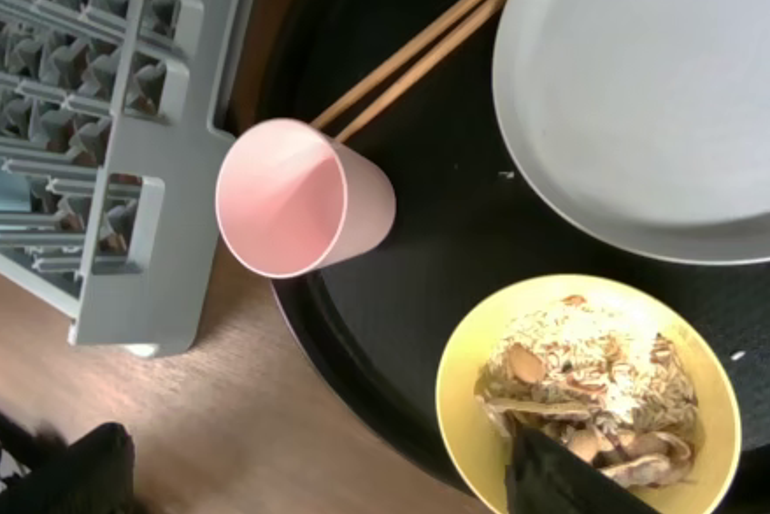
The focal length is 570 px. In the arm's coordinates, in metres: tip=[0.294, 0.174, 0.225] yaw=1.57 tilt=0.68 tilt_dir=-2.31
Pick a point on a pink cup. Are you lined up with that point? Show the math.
Pink cup: pixel (293, 204)
Where the gripper would land, going straight down: (544, 319)
Gap right in the picture ~ -0.125 m
Gap up in the picture ~ 0.059 m
Picture right, in the arm's axes = (cos(yaw), sin(yaw)) = (cos(1.57), sin(1.57)) = (0.001, 1.000)
Picture up, in the arm's axes = (-sin(yaw), cos(yaw)) = (-1.000, 0.001)
Move = gap right * picture right + gap up * picture up = -0.125 * (0.001, 1.000) + 0.059 * (-1.000, 0.001) = (-0.059, -0.125) m
Target = tip + move = (0.294, 0.174) + (-0.059, -0.125) = (0.235, 0.049) m
Length of the move = sqrt((-0.059)**2 + (-0.125)**2) = 0.138 m
Lined up (within 0.02 m)? 0.138 >= 0.02, so no
